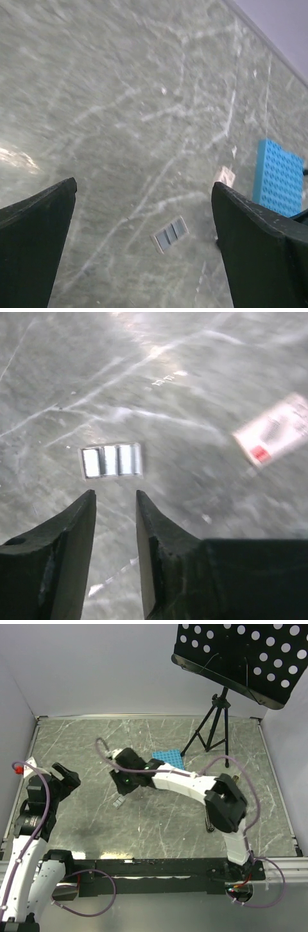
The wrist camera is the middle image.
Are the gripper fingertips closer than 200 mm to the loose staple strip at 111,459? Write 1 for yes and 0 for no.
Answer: 1
